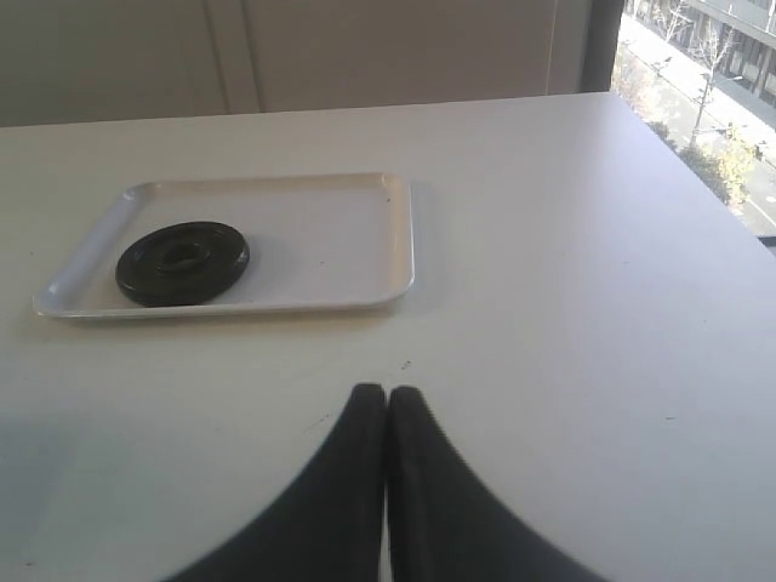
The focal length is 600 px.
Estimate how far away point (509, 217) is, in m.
0.476
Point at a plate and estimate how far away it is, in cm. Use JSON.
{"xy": [183, 262], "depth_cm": 42.4}
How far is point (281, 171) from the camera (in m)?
0.580
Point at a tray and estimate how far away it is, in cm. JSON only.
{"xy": [353, 232], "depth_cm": 47.6}
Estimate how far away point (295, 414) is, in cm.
32.5
